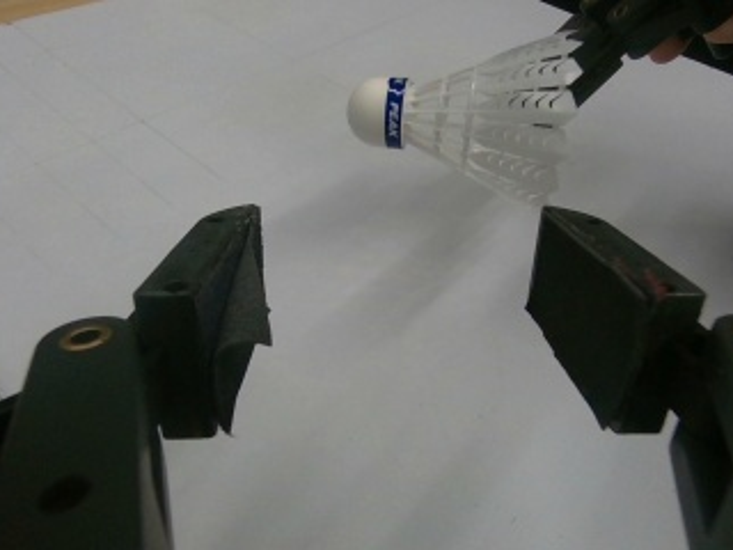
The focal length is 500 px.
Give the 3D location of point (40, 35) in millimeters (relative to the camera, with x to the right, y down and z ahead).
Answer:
(-219, -161, 334)

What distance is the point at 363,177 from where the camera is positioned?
0.276 m

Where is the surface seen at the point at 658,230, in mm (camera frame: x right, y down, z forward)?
(165, -25, 275)

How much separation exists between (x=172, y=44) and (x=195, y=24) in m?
0.036

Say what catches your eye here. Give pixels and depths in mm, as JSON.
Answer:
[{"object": "worktop", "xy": [115, 138], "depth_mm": 275}]

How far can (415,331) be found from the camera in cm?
21.2

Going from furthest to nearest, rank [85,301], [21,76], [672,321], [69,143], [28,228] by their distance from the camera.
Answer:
1. [21,76]
2. [69,143]
3. [28,228]
4. [85,301]
5. [672,321]

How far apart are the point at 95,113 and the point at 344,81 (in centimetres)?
15.7

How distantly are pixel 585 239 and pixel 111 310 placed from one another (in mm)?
184

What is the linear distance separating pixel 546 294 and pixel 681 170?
281 mm

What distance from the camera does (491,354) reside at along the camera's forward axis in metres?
0.209

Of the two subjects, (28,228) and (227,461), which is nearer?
(227,461)

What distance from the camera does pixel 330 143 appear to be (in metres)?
0.293

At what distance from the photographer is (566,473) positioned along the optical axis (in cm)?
17.9

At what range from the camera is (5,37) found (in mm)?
328

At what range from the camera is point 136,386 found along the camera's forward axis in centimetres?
6.4

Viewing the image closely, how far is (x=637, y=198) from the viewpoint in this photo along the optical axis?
29.2 centimetres

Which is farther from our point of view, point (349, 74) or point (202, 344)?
point (349, 74)
